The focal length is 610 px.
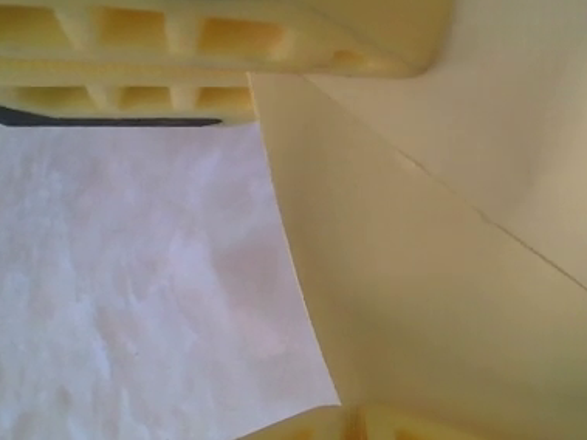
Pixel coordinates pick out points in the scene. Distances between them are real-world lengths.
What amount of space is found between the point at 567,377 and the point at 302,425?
4.9 cm

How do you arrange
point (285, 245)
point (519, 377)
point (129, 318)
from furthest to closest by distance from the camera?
1. point (129, 318)
2. point (285, 245)
3. point (519, 377)

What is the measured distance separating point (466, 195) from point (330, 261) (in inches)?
1.46

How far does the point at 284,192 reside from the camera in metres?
0.16

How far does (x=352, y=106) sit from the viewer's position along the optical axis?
146 millimetres

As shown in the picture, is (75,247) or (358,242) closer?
(358,242)

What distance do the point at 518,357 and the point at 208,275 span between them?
0.301 ft

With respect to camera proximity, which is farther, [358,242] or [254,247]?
[254,247]

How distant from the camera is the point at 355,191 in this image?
0.14 metres

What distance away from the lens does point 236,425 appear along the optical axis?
0.15 meters

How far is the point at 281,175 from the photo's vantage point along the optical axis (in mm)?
158

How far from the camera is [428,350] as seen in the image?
120 millimetres

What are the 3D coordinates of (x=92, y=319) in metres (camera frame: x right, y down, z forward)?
(-0.066, 0.033, 0.208)

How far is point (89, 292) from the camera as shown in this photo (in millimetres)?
214

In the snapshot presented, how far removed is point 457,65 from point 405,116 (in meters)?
0.02

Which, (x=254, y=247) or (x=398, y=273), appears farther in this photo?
(x=254, y=247)

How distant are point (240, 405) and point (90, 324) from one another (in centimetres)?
7.8

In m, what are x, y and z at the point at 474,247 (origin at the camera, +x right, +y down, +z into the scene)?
(0.036, 0.005, 0.117)

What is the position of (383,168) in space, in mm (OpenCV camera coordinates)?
(20, -12, 137)

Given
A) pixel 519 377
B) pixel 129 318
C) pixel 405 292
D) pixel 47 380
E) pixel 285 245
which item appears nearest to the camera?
pixel 519 377

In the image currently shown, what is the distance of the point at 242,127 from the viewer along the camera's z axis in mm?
176

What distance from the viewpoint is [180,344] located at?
17.4 cm
